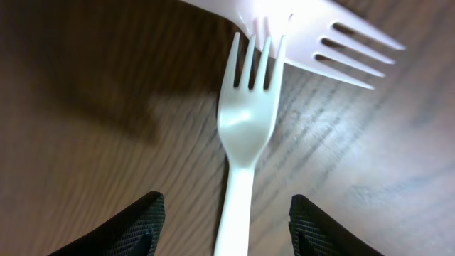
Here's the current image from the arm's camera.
Operator: What forward advance puts the fingertips level with the white fork located at (x=247, y=106)?
Robot: 0.020 m
Operator: lateral/vertical alignment correction for the white fork located at (x=247, y=106)
Robot: right: 0.009 m, then up: 0.039 m
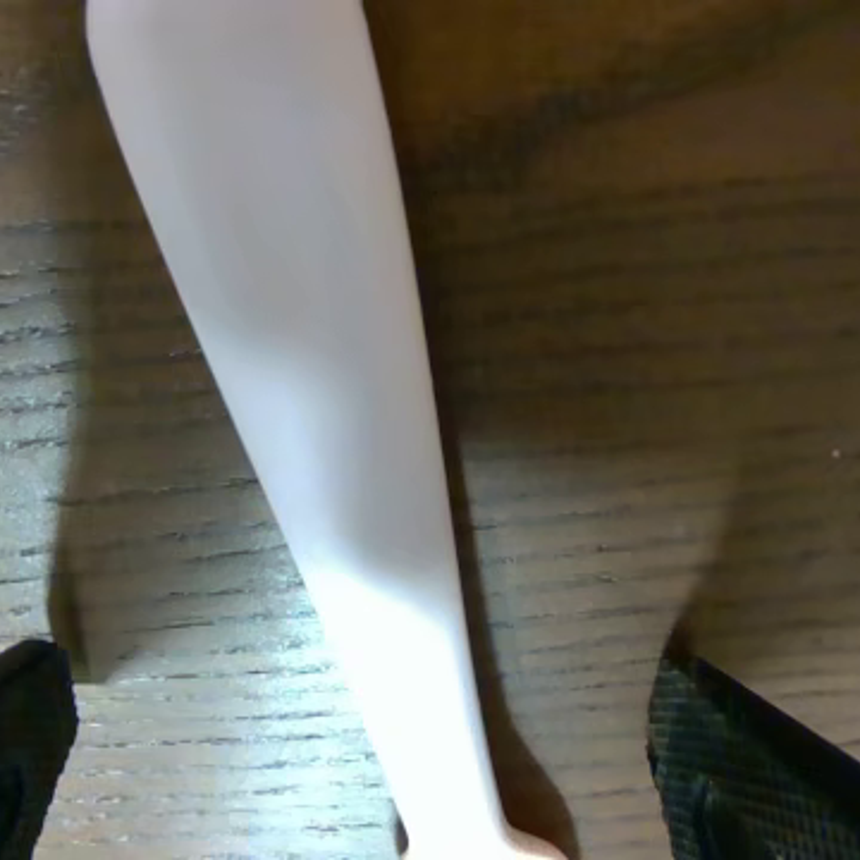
Operator: lateral/vertical alignment correction for the white fork
Robot: left: 0.010 m, then up: 0.071 m
